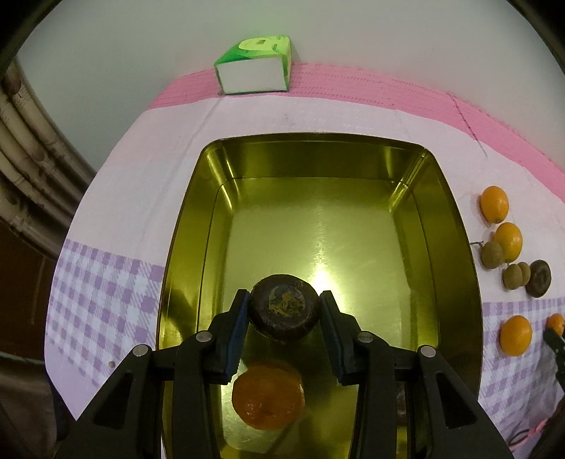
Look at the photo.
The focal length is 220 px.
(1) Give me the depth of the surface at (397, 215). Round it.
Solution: About 16 centimetres from the camera.
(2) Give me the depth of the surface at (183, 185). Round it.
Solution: About 19 centimetres from the camera.
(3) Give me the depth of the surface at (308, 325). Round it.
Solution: About 10 centimetres from the camera.
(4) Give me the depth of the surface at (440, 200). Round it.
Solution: About 12 centimetres from the camera.
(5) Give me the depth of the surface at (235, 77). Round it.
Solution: About 23 centimetres from the camera.
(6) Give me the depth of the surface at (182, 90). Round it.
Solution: About 29 centimetres from the camera.
